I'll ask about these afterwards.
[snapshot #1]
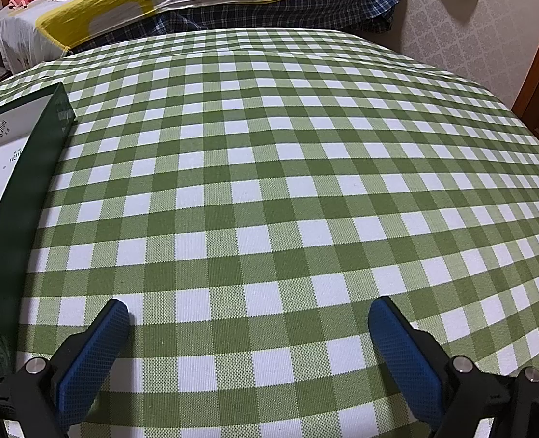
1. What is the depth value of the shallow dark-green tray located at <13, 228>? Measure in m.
Roughly 0.106 m.
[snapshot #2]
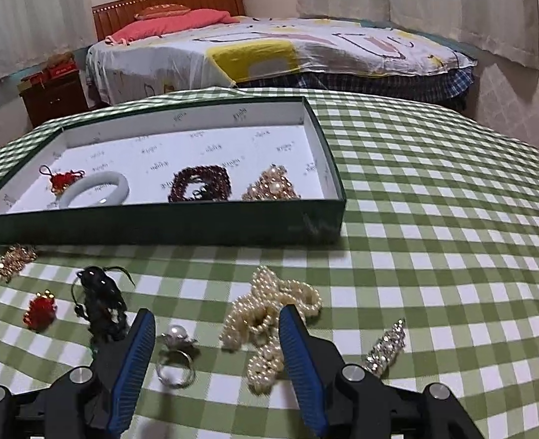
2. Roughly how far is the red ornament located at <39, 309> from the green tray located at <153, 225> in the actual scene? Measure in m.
They're about 0.092 m apart.
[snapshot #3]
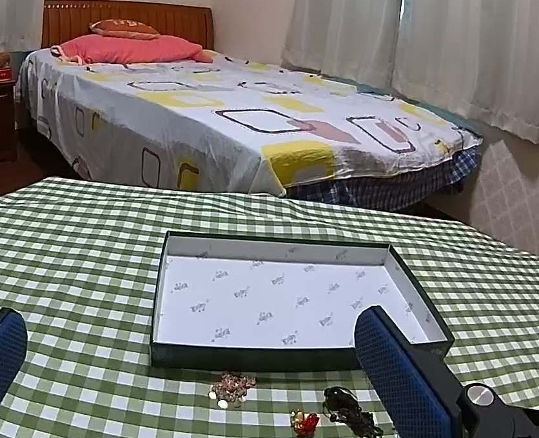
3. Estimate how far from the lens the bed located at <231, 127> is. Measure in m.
I'd say 0.906 m.
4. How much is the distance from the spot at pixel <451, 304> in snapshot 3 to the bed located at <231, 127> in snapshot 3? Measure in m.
That's roughly 0.618 m.
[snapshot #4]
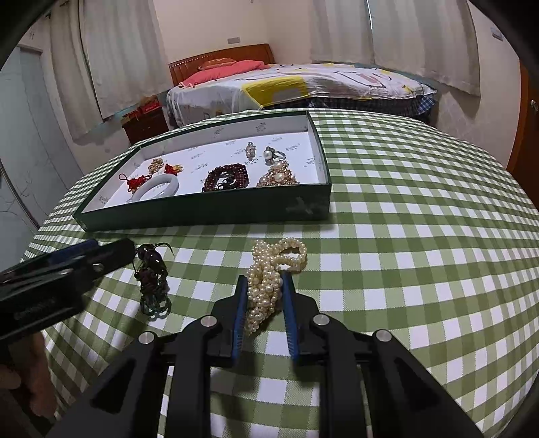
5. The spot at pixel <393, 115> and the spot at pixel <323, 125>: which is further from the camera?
The spot at pixel <393, 115> is the farther one.
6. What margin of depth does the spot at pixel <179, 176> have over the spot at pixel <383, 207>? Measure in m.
It's 0.100 m farther away.
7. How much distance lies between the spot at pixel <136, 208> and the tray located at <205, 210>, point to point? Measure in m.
Somewhere around 0.075 m.
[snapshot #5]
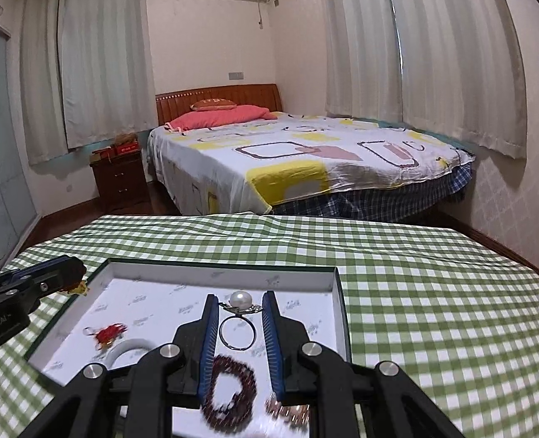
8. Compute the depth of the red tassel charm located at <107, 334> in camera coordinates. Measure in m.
0.222 m.
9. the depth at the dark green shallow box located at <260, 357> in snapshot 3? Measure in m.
Depth: 0.359 m.
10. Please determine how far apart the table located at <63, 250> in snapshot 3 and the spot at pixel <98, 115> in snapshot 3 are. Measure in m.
Looks like 0.925 m.
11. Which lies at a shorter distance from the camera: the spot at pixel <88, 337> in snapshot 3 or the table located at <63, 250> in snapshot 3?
The spot at pixel <88, 337> in snapshot 3 is in front.
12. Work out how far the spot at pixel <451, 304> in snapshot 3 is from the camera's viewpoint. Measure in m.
0.529 m or so.
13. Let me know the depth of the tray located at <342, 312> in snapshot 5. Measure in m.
About 0.235 m.
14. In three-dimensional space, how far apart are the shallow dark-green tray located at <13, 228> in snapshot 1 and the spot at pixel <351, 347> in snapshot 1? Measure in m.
Around 0.166 m.
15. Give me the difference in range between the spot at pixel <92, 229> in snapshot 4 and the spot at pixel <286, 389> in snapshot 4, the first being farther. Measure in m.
Looks like 0.129 m.
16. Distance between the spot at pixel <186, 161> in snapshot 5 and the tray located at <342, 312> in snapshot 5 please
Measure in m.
Looks like 0.914 m.
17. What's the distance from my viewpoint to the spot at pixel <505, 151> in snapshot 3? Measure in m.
The spot at pixel <505, 151> in snapshot 3 sits about 1.673 m away.
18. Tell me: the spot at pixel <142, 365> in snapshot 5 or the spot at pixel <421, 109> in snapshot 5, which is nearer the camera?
The spot at pixel <142, 365> in snapshot 5, it seems.
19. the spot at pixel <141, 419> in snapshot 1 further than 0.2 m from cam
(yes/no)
no
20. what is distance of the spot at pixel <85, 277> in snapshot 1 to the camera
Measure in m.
Somewhere near 0.117 m.
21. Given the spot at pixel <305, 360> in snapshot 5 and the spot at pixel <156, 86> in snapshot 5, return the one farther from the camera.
the spot at pixel <156, 86> in snapshot 5
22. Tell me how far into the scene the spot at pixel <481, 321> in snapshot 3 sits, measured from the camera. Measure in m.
I'd say 0.499 m.
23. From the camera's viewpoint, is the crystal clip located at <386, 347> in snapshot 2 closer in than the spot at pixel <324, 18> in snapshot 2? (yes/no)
yes
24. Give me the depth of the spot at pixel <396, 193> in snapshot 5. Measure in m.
Maybe 0.814 m.
